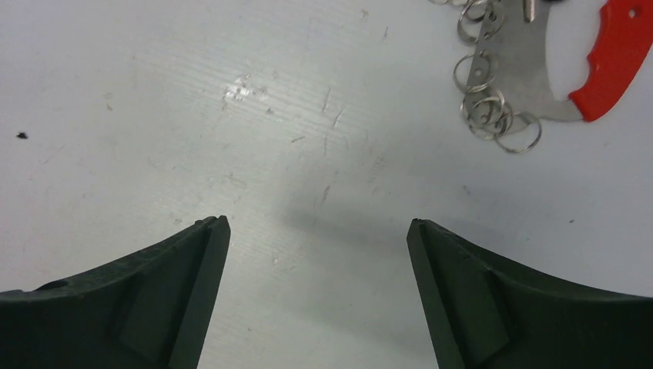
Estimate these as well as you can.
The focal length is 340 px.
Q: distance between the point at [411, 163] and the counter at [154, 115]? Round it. 17 centimeters
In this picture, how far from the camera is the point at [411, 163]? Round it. 20 centimeters
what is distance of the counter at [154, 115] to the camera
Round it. 21 centimeters
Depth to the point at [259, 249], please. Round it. 22 centimeters
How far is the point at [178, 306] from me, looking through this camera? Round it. 10 centimeters
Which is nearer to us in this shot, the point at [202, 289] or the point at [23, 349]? the point at [23, 349]
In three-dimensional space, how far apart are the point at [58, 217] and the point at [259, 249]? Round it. 14 centimeters
